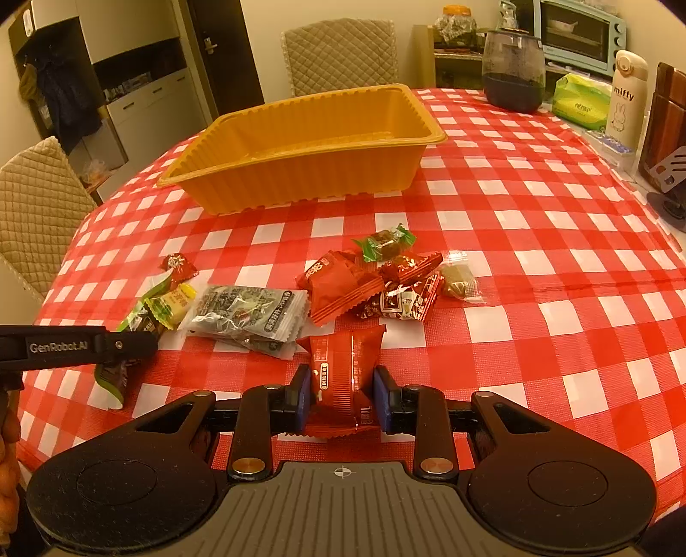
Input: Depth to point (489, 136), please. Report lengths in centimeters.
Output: 37.7 cm, roughly.
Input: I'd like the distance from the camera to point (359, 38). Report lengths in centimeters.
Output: I'd say 91.6 cm.
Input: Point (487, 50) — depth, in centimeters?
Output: Close to 41.7 cm.
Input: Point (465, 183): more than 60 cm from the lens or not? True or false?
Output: False.
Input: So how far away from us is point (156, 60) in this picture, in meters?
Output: 1.930 m, roughly.
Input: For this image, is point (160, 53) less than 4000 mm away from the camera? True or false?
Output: True.
